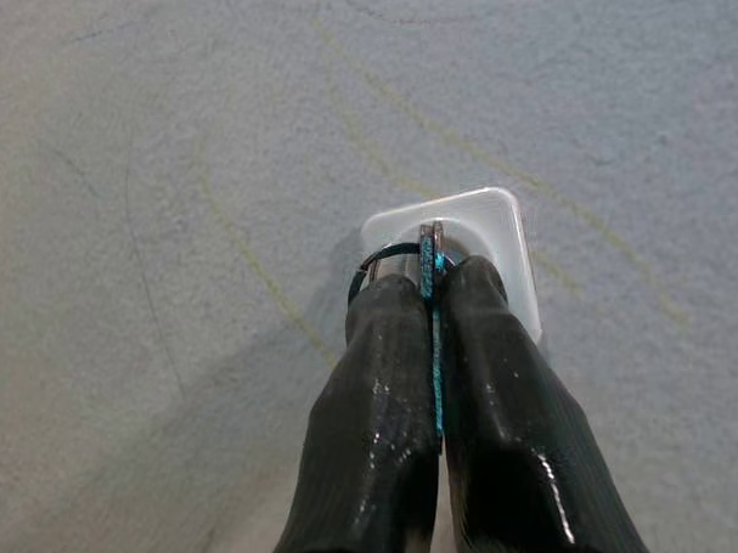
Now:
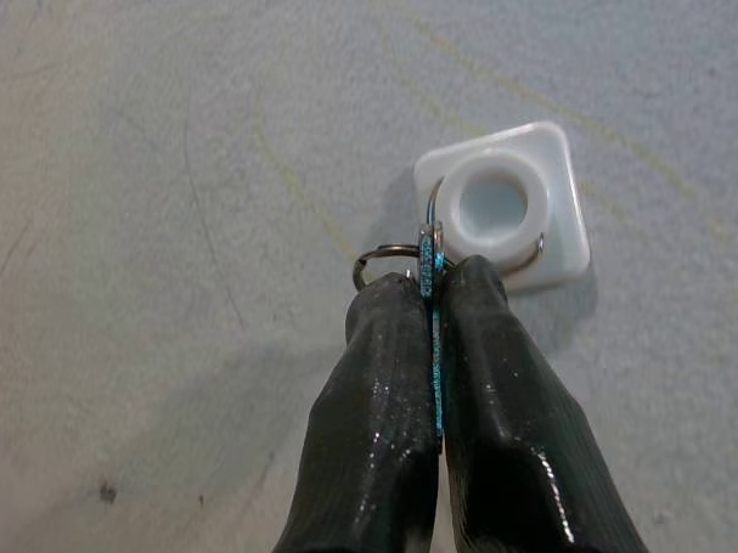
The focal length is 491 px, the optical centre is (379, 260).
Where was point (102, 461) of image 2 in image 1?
[30, 535]
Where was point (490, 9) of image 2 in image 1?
[440, 63]
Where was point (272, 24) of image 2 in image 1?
[219, 69]
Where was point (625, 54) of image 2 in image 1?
[577, 117]
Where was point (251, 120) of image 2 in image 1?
[195, 169]
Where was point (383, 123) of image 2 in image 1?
[330, 179]
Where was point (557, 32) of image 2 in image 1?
[508, 91]
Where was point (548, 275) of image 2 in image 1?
hidden
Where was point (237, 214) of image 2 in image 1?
[179, 269]
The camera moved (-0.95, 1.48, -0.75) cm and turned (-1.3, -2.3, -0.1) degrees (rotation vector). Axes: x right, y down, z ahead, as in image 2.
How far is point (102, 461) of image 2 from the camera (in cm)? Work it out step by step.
Same point in image 1: (30, 535)
Lens distortion: small
Corrected for the turn = (30, 535) rotated by (1.3, 2.3, 0.1) degrees = (62, 513)
Disparity in y = 513 - 461 = 52 px
Pixels from centre = 513 - 260 = 253 px
Depth = (focal length * move down - pixels from centre * move ahead) / disparity = (491 * 1.48 - 253 * (-0.75)) / 52 = (726.68 - (-189.75)) / 52 = 916.43 / 52 = 17.6 cm
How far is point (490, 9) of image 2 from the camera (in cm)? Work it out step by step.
Same point in image 1: (440, 63)
Lens distortion: small
Corrected for the turn = (440, 63) rotated by (1.3, 2.3, 0.1) degrees = (461, 49)
Disparity in y = 49 - 9 = 40 px
Pixels from centre = 49 - 260 = -211 px
Depth = (focal length * move down - pixels from centre * move ahead) / disparity = (491 * 1.48 - (-211) * (-0.75)) / 40 = (726.68 - 158.25) / 40 = 568.43 / 40 = 14.2 cm
